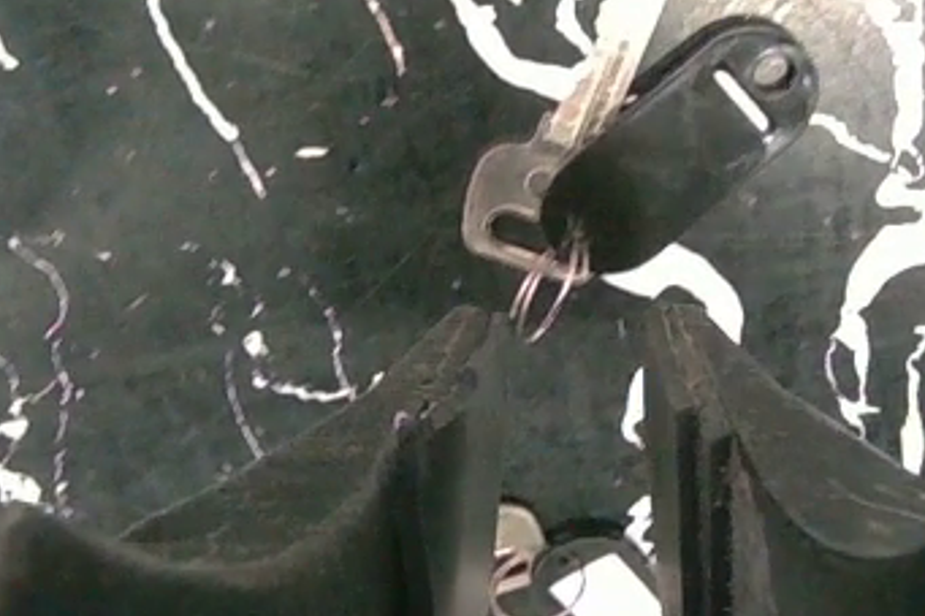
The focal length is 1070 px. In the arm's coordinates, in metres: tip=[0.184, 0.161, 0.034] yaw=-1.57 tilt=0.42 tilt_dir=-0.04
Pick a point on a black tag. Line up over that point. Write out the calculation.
Black tag: pixel (652, 164)
Going straight down, the gripper lands at: (541, 237)
Gap right in the image ~ 0.017 m
Gap up in the image ~ 0.012 m
Image right, in the arm's axes = (cos(yaw), sin(yaw)) = (cos(-1.57), sin(-1.57)) = (0.001, -1.000)
Image up, in the arm's axes = (-sin(yaw), cos(yaw)) = (1.000, 0.001)
Move = gap right * image right + gap up * image up = 0.017 * (0.001, -1.000) + 0.012 * (1.000, 0.001) = (0.012, -0.017) m
Target = tip + move = (0.184, 0.161) + (0.012, -0.017) = (0.196, 0.144) m
Distance to move = sqrt(0.012**2 + (-0.017)**2) = 0.021 m
Already lined up (within 0.02 m)? 0.021 >= 0.02, so no
